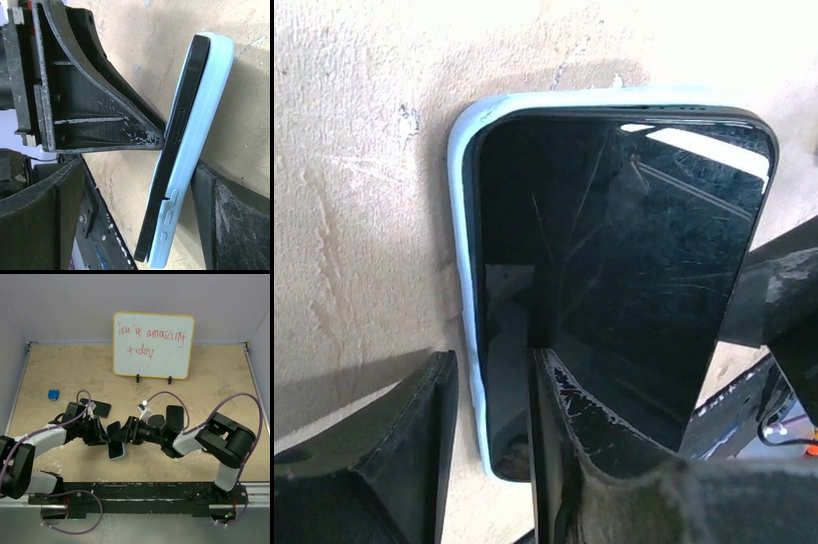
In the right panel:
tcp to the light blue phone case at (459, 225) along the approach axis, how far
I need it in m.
approximately 0.014 metres
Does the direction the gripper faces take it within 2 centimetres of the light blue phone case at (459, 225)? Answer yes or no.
no
